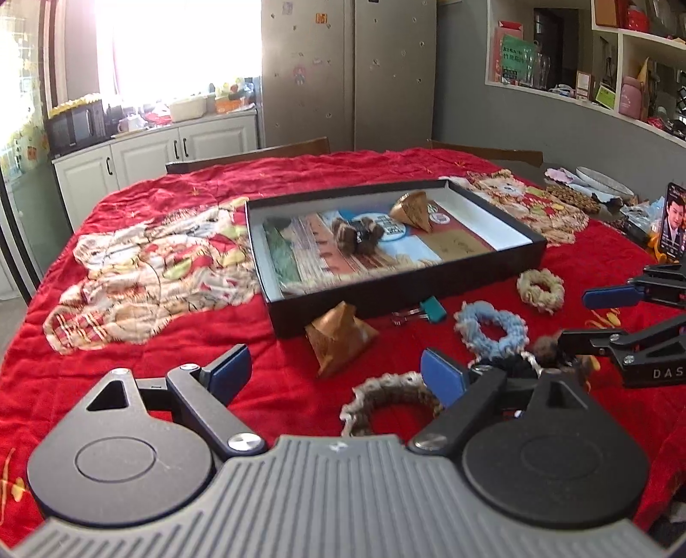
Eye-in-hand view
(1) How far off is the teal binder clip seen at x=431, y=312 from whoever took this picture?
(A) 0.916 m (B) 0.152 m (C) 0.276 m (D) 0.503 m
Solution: (C) 0.276 m
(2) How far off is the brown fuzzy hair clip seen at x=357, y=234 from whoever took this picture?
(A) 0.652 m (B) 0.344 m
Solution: (B) 0.344 m
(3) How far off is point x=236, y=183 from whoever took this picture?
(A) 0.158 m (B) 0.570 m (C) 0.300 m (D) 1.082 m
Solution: (B) 0.570 m
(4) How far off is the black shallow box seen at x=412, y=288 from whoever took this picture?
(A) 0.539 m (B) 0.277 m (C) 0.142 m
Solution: (B) 0.277 m
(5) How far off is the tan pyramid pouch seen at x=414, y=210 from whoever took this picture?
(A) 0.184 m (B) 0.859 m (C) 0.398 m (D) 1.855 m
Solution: (C) 0.398 m
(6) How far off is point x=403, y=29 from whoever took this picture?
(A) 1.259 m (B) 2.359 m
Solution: (A) 1.259 m
